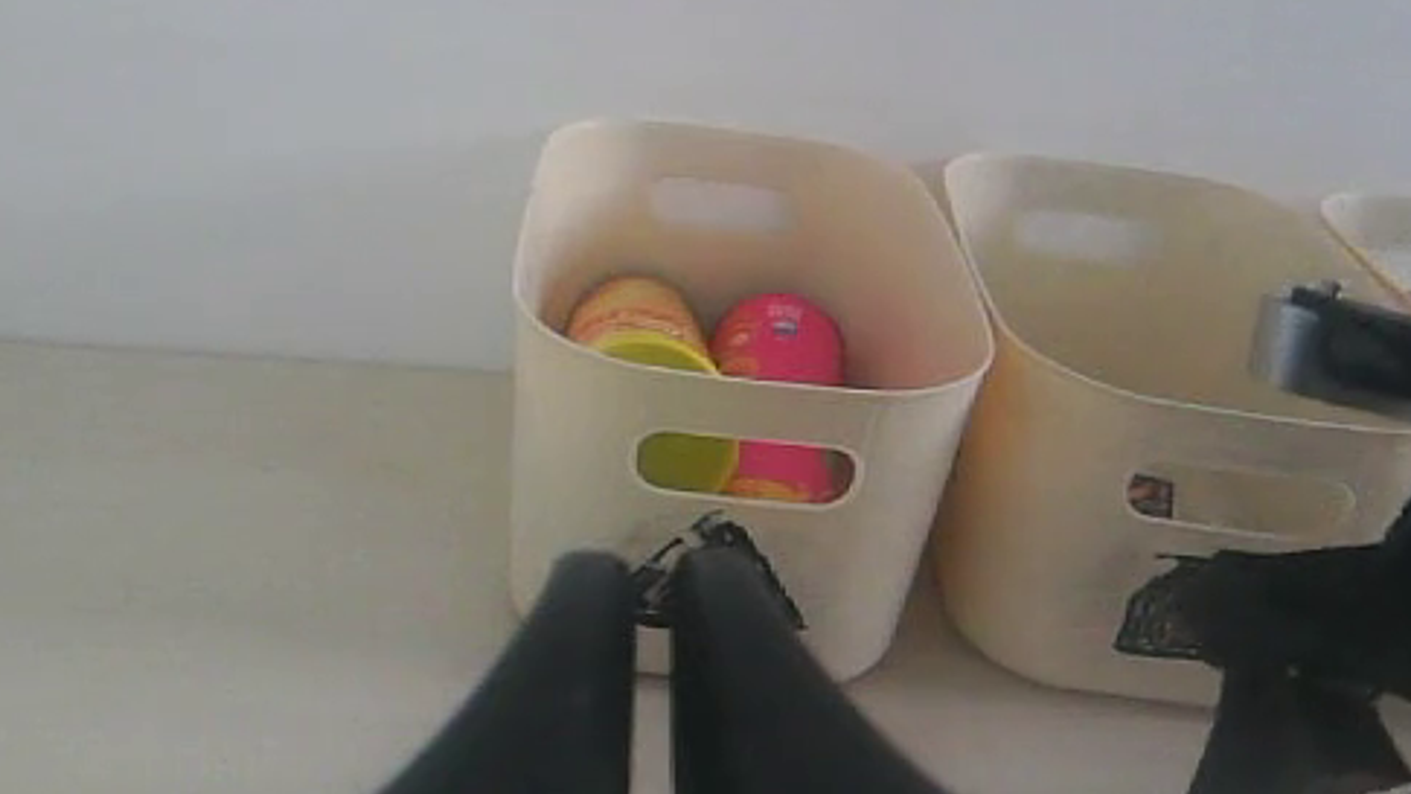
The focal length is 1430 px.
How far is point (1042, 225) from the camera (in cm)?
73.3
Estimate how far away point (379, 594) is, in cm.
57.6
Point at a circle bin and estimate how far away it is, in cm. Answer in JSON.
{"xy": [731, 213], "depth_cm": 71.3}
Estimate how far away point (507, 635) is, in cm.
56.5
